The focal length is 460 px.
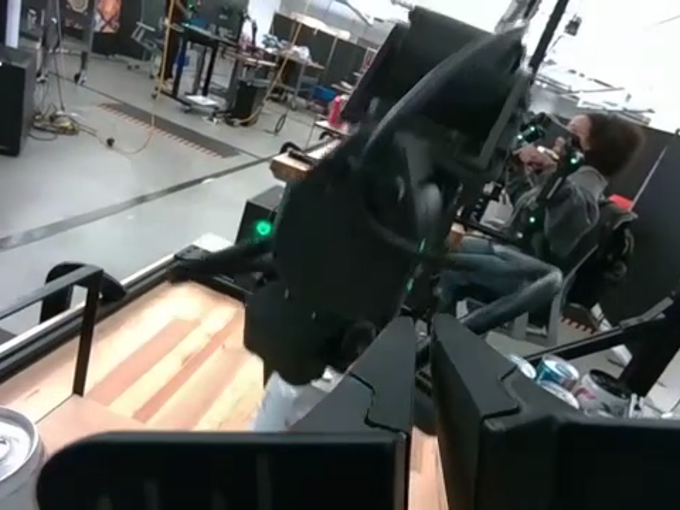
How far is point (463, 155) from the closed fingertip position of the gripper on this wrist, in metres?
0.137

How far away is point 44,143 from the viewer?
11.448ft

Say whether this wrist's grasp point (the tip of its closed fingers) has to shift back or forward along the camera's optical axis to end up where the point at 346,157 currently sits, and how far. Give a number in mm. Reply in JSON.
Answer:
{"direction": "forward", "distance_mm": 74}

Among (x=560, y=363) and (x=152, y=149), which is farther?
(x=152, y=149)

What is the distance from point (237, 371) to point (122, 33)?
6.438 meters

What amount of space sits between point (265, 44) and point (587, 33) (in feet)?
11.218

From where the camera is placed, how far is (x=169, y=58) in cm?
543.9

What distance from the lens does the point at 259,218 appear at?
228.9 centimetres

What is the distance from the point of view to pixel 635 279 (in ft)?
9.986

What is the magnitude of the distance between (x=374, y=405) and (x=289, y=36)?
18.787 ft

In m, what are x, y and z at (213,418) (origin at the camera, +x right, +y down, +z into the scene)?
(-0.141, 0.183, 0.522)

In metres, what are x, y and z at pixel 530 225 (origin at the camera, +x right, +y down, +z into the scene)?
(0.804, -0.122, 1.881)

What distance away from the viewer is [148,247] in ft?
8.658

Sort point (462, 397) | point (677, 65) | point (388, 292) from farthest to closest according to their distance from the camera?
point (677, 65)
point (388, 292)
point (462, 397)

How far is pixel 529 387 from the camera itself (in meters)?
0.067

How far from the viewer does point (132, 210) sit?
2.983 meters

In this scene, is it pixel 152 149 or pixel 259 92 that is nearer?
pixel 152 149

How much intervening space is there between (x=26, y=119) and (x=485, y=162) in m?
3.738

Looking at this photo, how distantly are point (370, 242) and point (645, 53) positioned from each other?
5292mm

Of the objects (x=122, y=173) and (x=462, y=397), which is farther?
(x=122, y=173)

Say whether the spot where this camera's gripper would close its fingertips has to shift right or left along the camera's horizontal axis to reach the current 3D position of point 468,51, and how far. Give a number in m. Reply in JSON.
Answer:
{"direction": "right", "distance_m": 0.044}

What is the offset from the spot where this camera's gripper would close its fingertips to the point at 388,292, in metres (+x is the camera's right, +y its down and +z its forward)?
(0.003, -0.004, 0.081)

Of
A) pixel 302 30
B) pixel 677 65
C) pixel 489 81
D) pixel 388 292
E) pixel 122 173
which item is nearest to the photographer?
pixel 388 292

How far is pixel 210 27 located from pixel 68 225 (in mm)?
3550

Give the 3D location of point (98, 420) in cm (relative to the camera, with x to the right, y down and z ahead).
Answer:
(-21.4, 14.7, 42.1)

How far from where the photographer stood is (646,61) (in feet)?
13.695

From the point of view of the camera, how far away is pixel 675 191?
3171mm
